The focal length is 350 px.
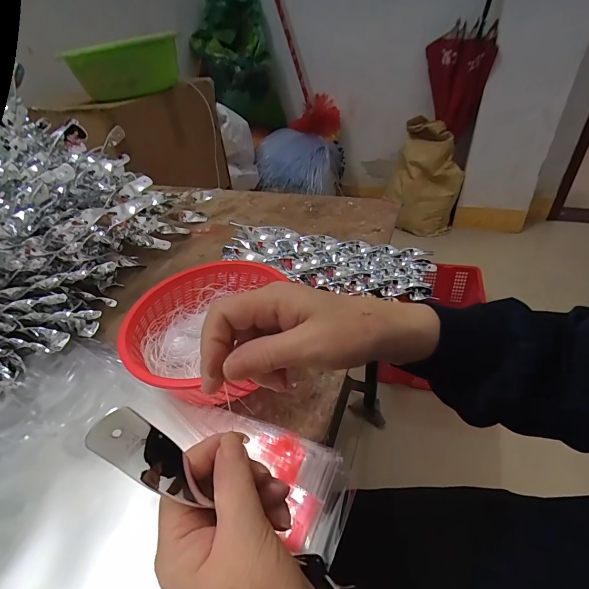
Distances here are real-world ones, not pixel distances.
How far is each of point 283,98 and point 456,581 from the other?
195.6 cm

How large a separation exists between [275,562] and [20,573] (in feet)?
0.788

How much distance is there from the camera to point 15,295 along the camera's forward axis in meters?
0.443

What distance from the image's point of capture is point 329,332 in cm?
20.8

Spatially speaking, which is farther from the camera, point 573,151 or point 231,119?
point 573,151

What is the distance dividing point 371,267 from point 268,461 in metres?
0.286

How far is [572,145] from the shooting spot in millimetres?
1674

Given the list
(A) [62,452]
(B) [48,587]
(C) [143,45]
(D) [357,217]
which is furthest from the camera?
(C) [143,45]

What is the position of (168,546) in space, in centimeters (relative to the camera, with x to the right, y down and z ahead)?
(-6.2, 12.3, 16.9)

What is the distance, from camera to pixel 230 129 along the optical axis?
1.442m

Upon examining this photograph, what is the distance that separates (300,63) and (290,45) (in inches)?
3.89

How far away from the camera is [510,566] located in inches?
12.11

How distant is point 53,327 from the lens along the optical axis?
1.461 ft

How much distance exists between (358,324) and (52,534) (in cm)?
30.1

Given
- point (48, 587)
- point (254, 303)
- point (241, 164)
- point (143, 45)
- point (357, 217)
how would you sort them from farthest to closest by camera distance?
point (241, 164)
point (143, 45)
point (357, 217)
point (48, 587)
point (254, 303)

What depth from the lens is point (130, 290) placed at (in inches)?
21.54

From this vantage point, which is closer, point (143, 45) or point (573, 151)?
point (143, 45)

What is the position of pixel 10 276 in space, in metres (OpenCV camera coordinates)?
(-0.371, -0.024, 0.451)

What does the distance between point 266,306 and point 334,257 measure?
292 mm

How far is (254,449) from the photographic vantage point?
312mm

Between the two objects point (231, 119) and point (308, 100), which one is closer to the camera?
point (231, 119)

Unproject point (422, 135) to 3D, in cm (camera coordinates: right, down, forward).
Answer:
(60.6, -75.6, 164.2)

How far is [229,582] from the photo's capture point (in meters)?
0.153
